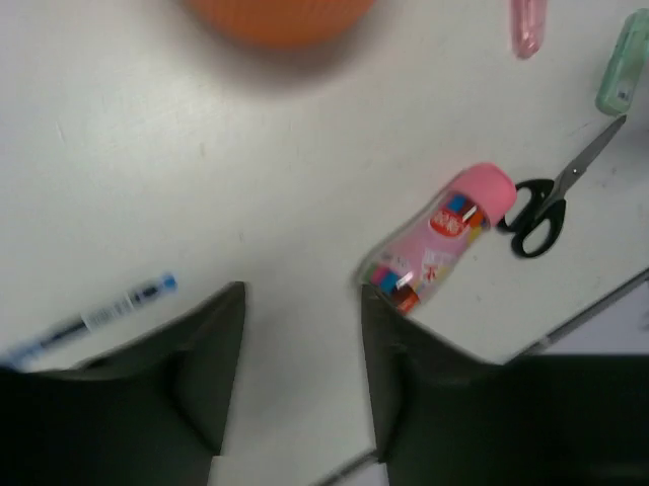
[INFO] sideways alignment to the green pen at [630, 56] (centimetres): right 26.2
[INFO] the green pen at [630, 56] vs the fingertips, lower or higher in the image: higher
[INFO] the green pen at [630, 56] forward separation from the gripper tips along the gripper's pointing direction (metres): 0.249
